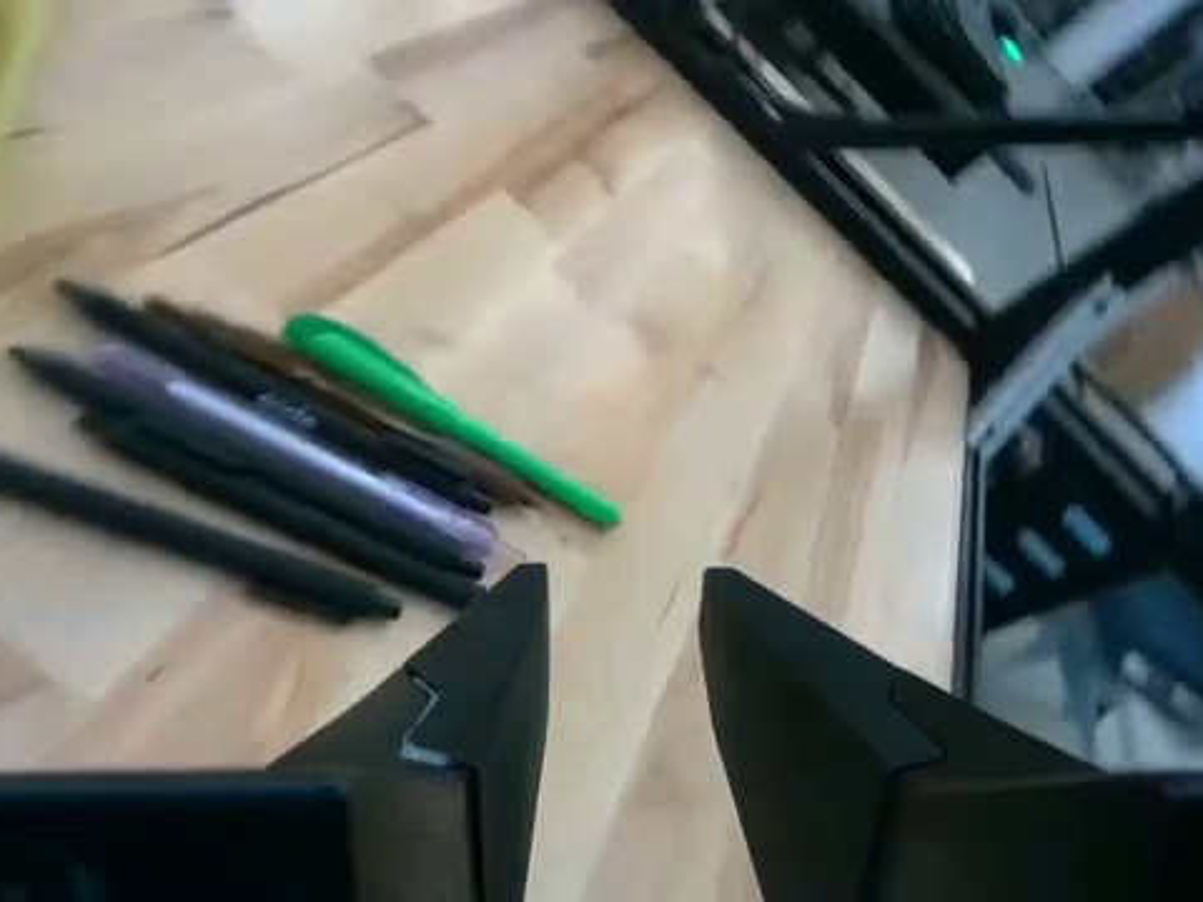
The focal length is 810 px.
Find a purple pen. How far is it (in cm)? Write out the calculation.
Position in the image: (121, 362)
Endpoints: (98, 347), (491, 548)
Size in the image = sqrt((491 - 98)^2 + (548 - 347)^2) = 441 px
Real size: about 13.1 cm
Distance from the camera = focal length * real size / size in the image = 810 * 13.1 / 441 = 24.1 cm
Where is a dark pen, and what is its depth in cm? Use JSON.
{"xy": [299, 585], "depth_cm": 22.4}
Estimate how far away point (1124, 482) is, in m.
0.635
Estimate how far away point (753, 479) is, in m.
0.385
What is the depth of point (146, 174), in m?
0.272
